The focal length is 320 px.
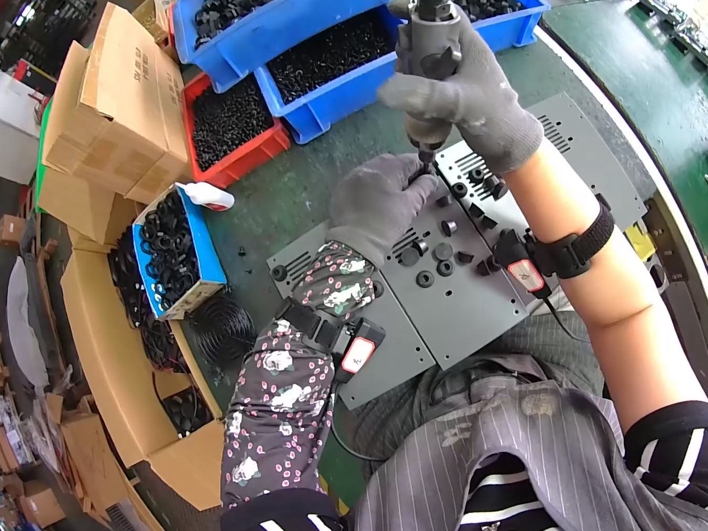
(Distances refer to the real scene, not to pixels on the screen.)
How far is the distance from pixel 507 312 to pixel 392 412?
248mm

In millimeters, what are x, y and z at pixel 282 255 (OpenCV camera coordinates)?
(-87, -12, 384)

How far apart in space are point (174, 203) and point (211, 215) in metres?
0.06

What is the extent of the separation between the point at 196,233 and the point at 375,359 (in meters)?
0.27

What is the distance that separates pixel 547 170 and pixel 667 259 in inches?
15.37

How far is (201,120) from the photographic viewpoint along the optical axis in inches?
15.71

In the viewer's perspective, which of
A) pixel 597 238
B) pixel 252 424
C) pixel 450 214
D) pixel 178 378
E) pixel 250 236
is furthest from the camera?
pixel 178 378

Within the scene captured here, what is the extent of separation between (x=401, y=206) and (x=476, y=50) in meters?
0.17

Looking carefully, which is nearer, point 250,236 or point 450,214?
point 450,214

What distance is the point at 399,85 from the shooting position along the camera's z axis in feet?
0.53

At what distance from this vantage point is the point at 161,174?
14.72 inches

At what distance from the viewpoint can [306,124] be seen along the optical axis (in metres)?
0.37

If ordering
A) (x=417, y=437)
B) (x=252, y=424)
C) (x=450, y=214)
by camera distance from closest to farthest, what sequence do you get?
(x=252, y=424) → (x=417, y=437) → (x=450, y=214)

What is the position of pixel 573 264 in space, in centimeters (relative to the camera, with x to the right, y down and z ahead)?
(17.4, -0.1, 21.4)

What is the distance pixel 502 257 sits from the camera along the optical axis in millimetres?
267

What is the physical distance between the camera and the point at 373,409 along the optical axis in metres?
0.47

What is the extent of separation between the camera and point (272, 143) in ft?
1.23

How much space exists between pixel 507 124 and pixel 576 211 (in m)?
0.09

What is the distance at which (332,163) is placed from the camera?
39.1cm

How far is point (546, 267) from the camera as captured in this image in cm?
24.4

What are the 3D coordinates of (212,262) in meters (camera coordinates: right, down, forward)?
(-0.185, -0.003, 0.389)

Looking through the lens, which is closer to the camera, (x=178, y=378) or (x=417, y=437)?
(x=417, y=437)
